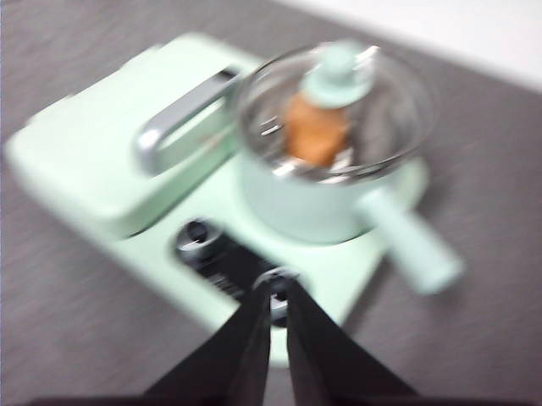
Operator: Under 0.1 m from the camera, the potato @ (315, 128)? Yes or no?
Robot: No.
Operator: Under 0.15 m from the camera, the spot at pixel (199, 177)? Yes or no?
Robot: No.
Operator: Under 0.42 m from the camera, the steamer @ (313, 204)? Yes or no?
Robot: Yes.
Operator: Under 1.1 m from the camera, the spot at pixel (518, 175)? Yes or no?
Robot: Yes.
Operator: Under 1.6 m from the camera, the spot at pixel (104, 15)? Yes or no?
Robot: Yes.
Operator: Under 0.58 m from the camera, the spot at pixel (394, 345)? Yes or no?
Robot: Yes.
